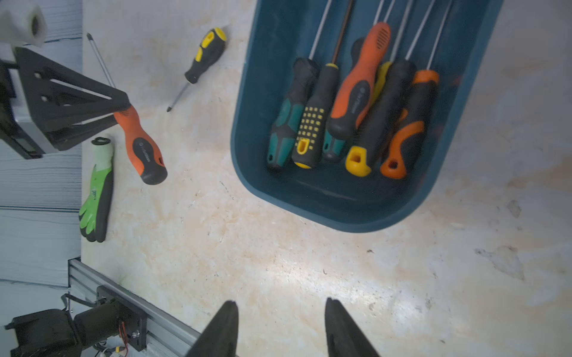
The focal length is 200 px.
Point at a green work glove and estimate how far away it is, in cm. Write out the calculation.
Pixel: (94, 211)
Endpoints: (89, 241), (105, 138)
Size in pixels = sqrt((105 - 89)**2 + (241 - 138)**2) = 104 px
Real size ~ 23.5 cm
Depth = focal length * real size / size in pixels = 200 * 23.5 / 104 = 45.2 cm
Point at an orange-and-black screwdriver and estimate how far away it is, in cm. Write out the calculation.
Pixel: (398, 164)
Endpoints: (412, 85), (436, 94)
Size in pixels = sqrt((436 - 412)**2 + (94 - 85)**2) = 26 px
Real size ~ 1.9 cm
Depth = focal length * real size / size in pixels = 200 * 1.9 / 26 = 14.6 cm
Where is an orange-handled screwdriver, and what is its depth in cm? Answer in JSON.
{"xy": [144, 153], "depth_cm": 21.4}
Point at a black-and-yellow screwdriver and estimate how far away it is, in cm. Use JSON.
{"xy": [211, 48], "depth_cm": 26.4}
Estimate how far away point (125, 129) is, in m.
0.222
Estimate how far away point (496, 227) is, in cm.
14.9
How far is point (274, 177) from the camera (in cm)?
21.8
